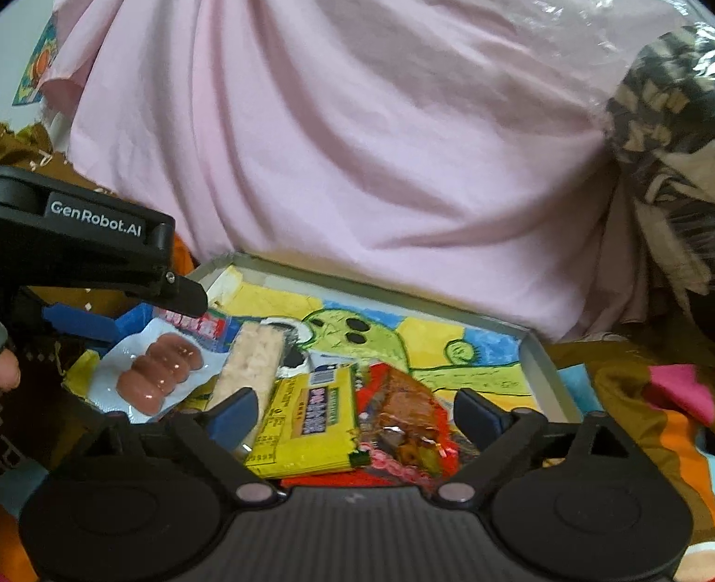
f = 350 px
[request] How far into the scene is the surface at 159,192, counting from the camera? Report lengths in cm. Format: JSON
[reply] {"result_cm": 33.4}
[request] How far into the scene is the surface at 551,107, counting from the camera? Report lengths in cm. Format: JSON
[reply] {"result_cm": 37.1}
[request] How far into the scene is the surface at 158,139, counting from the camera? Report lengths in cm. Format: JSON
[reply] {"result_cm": 32.8}
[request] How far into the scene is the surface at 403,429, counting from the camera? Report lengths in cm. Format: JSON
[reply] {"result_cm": 17.6}
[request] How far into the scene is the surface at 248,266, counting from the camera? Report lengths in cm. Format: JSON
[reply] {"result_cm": 36.9}
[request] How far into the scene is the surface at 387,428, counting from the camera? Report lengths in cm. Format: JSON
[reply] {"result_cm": 17.2}
